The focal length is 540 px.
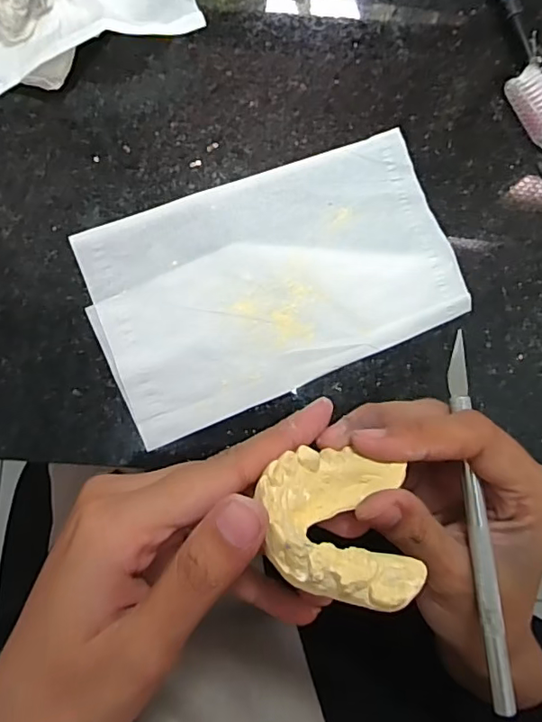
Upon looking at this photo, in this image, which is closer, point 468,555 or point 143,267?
point 468,555

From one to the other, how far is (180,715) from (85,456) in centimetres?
12.9

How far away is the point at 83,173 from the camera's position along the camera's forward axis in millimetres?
259

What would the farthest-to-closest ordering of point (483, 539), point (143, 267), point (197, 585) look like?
1. point (143, 267)
2. point (483, 539)
3. point (197, 585)

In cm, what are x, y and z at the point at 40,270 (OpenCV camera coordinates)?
(-10.8, -4.2, 25.3)

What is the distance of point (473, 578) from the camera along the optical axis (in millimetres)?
204

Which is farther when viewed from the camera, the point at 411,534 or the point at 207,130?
the point at 207,130

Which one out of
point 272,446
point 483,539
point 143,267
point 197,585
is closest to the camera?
point 197,585

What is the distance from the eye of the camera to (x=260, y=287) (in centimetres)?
26.1

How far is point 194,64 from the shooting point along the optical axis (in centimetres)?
27.0

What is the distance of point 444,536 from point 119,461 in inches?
5.66

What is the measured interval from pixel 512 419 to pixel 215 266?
0.543 ft

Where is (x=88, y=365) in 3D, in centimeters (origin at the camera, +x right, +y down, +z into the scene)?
(-8.5, 0.2, 25.2)

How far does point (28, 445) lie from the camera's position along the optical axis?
0.805 ft

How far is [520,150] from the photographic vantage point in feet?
0.933

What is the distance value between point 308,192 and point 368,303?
6.3 cm

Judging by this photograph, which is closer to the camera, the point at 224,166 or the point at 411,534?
the point at 411,534

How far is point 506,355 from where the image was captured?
273 mm

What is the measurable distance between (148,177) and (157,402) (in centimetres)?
10.9

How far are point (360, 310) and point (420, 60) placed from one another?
13.8cm

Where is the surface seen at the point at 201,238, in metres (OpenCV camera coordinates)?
(-0.033, -0.059, 0.259)

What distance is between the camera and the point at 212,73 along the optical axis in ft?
0.885

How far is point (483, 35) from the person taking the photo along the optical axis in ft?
0.943
